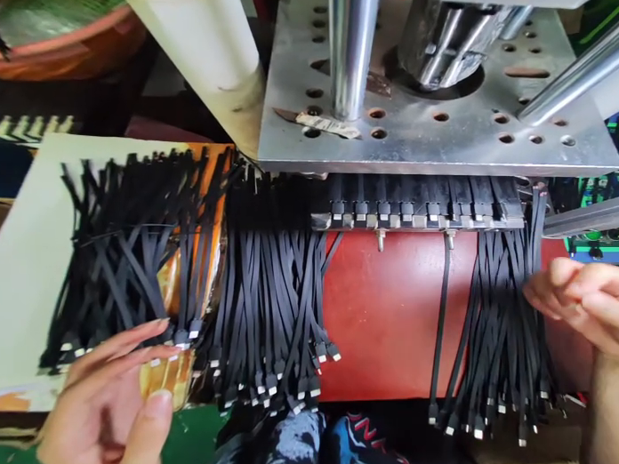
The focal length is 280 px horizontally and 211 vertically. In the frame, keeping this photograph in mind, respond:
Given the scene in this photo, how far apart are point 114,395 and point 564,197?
61.3cm

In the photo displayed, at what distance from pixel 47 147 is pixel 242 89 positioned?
0.334 meters

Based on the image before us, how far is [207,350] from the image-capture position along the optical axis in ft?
1.041

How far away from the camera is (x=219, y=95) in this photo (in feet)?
0.792

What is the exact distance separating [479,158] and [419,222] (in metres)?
0.093

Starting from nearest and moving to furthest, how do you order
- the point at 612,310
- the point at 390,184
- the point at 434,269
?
the point at 612,310, the point at 390,184, the point at 434,269

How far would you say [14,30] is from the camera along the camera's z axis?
0.411 meters

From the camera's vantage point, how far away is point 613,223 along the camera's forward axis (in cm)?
22.9

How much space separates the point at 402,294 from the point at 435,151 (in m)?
0.231

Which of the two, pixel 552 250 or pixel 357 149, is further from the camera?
pixel 552 250

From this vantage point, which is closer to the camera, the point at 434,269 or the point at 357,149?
the point at 357,149

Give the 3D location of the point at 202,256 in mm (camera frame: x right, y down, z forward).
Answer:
(-121, 36, 356)

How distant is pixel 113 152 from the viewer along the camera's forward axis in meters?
0.402

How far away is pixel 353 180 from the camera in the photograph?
26.3cm

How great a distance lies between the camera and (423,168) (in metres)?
0.187

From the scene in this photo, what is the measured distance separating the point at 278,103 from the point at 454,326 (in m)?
0.353

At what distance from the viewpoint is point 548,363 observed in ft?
0.956

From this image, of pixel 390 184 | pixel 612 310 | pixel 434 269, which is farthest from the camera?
pixel 434 269

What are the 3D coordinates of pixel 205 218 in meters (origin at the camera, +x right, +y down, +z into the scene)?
(-0.123, -0.025, 0.365)

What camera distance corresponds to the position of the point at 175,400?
32.6cm

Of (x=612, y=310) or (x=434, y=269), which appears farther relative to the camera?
(x=434, y=269)

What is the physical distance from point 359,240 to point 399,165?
17.9 centimetres

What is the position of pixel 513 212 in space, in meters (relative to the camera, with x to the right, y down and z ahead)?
(0.199, -0.025, 0.242)
